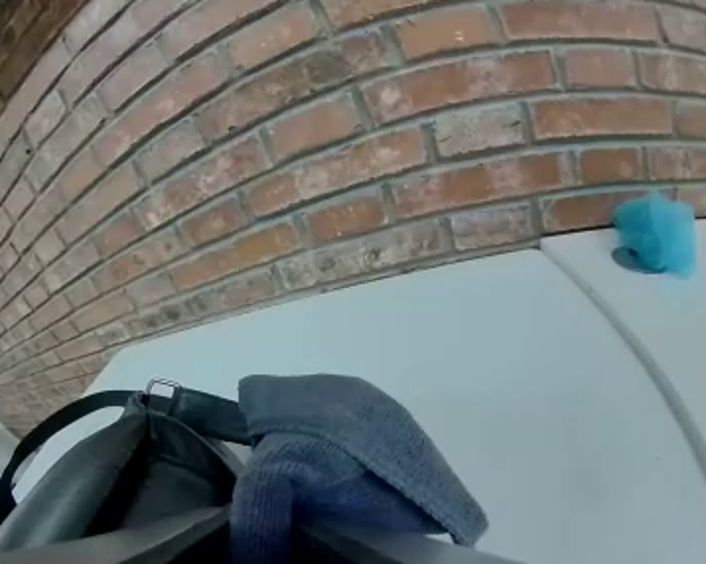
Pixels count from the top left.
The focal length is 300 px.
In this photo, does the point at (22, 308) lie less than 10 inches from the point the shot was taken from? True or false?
False.
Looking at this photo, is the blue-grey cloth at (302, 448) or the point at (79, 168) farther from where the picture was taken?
point at (79, 168)
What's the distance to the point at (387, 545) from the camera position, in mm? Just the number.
64
